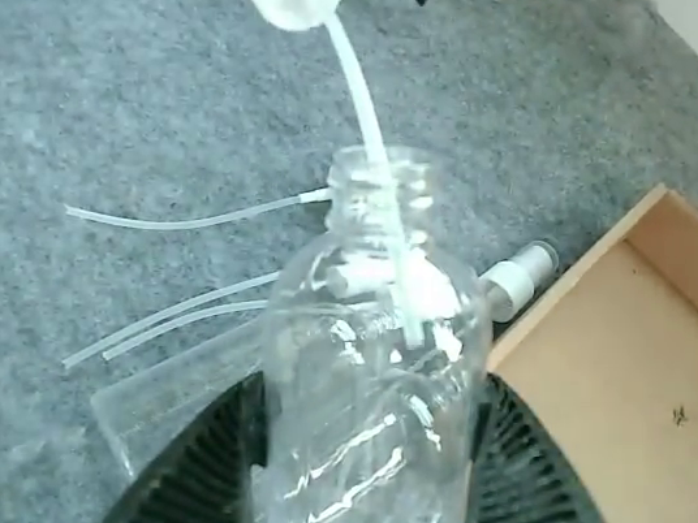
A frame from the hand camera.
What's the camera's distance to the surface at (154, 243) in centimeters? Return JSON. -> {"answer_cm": 24.1}
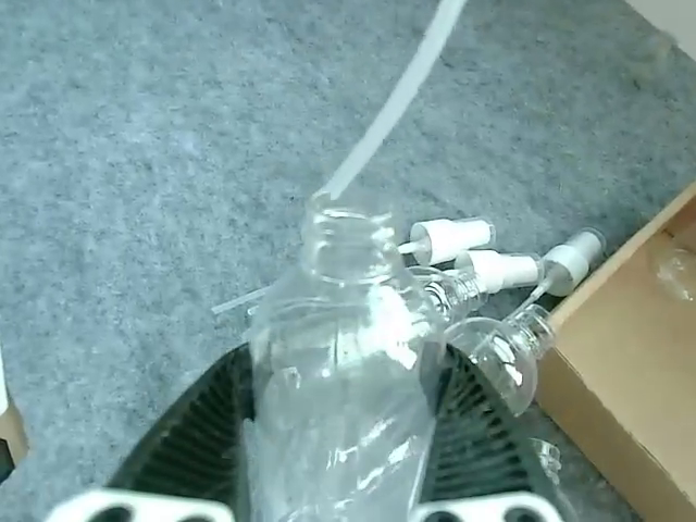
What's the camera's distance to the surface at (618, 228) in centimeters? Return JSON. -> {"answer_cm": 29.0}
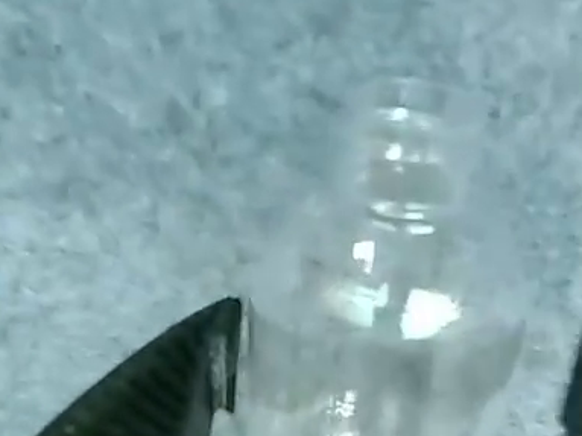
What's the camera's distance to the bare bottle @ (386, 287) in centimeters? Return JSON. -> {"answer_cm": 11.6}
